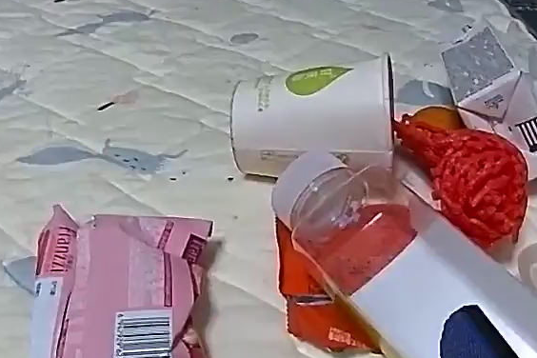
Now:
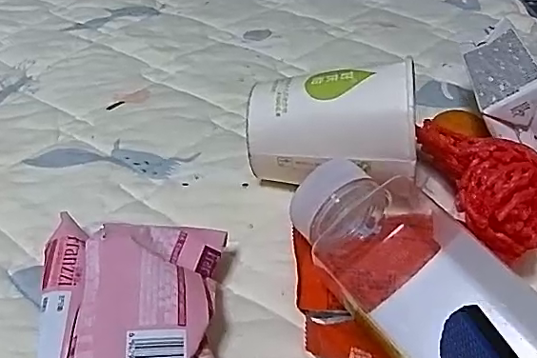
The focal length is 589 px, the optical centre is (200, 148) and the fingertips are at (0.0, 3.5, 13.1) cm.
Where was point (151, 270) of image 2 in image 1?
[139, 257]
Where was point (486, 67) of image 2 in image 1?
[461, 63]
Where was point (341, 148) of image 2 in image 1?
[320, 140]
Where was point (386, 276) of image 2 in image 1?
[365, 262]
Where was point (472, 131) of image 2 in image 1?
[449, 124]
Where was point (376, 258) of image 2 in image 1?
[356, 245]
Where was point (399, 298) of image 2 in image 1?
[378, 282]
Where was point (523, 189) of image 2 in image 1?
[496, 177]
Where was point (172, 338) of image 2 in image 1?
[159, 318]
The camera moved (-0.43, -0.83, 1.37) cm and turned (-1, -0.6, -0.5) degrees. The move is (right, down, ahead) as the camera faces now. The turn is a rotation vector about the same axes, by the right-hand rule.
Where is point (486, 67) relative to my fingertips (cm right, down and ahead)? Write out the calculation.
In image 1: (461, 63)
Lens distortion: too large to triangulate
Depth ≈ 30.4 cm
Right of the camera ≈ 16.2 cm
Down from the camera ≈ -4.6 cm
Offset = (right, down, depth) − fingertips = (16.2, -4.6, 30.4) − (0.0, 3.5, 13.1) = (16.2, -8.1, 17.3) cm
If I closed now, would that point be between the fingertips? no
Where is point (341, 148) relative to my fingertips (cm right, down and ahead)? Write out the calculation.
In image 1: (320, 140)
Lens distortion: small
With the camera's turn undone = (320, 140) rotated by (1, 0.6, 0.5) degrees = (327, 131)
Shift in y = 131 − 148 = -17 px
Pixels from centre = 131 − 148 = -17 px
Depth = (focal length × move down − pixels from centre × move ahead) ÷ shift = (589 × (-0.83) − (-17) × 1.37) ÷ (-17) = (-488.87 − (-23.29)) ÷ (-17) = -465.58 ÷ (-17) = 27.4 cm
Right of the camera = (x − centre x) × depth ÷ focal length = (341 − 200) × 27.4 ÷ 589 = 6.6 cm
Down from the camera = (y − centre y) × depth ÷ focal length = (148 − 148) × 27.4 ÷ 589 = 0.0 cm
Offset = (right, down, depth) − fingertips = (6.6, 0.0, 27.4) − (0.0, 3.5, 13.1) = (6.6, -3.5, 14.3) cm
If I closed now, would that point be between the fingertips? no
